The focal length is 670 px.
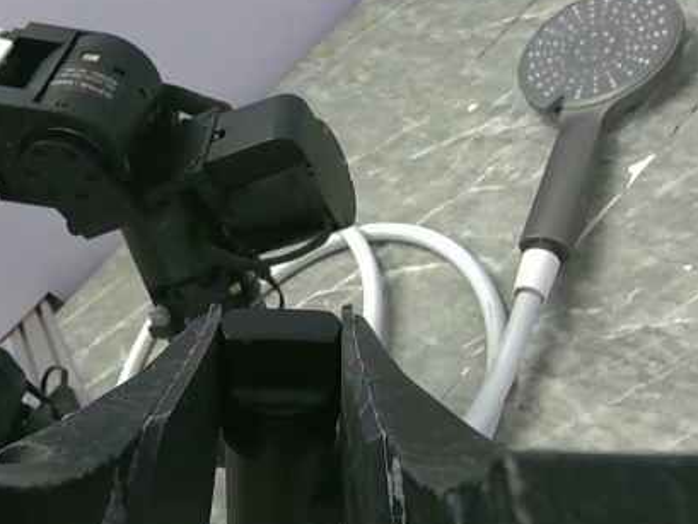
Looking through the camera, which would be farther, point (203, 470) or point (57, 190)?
point (57, 190)

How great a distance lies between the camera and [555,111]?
49.8 cm

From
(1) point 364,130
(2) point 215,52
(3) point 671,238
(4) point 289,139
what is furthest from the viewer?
(2) point 215,52

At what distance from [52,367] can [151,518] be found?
2.146 feet

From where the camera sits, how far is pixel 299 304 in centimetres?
55.5

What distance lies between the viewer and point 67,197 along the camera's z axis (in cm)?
29.6

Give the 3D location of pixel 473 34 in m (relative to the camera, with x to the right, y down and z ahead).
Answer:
(0.123, -0.225, 0.666)

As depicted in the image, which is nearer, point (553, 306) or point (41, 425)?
point (553, 306)

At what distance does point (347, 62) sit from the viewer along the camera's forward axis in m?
0.775

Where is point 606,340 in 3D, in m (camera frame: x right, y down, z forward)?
(0.146, 0.044, 0.391)

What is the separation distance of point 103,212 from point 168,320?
72 mm

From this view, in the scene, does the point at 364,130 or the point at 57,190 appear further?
the point at 364,130

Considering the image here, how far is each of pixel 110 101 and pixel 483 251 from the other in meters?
0.290

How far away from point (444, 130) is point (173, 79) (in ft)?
1.249

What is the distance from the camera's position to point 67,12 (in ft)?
2.355

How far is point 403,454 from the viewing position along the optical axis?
2.93 inches

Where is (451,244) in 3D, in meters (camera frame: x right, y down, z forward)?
(0.073, -0.012, 0.489)

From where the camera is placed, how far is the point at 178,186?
30.0cm

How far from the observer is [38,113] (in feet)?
0.877

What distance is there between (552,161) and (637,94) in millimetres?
79

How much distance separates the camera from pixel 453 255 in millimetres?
484

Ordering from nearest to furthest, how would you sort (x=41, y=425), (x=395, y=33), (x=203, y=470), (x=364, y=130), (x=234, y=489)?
1. (x=203, y=470)
2. (x=234, y=489)
3. (x=41, y=425)
4. (x=364, y=130)
5. (x=395, y=33)

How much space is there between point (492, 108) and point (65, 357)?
1.658 feet
